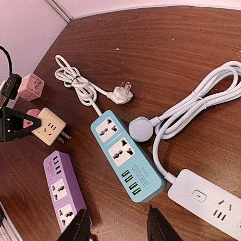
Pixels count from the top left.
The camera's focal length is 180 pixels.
How far is it, along the gripper's heading, from the fingertips to the white power strip at (x=222, y=207)? I need it in mm. Answer: about 49 millimeters
Looking at the fingertips, which is closer: the teal power strip at (x=126, y=155) or the purple power strip at (x=63, y=189)? Answer: the teal power strip
how much to nudge the hand left or right for the white plug at (x=141, y=129)
I need it in mm. Answer: 36 millimeters to the right
Checking alignment with the white power strip at (x=222, y=207): does the arm go left or right? Answer: right
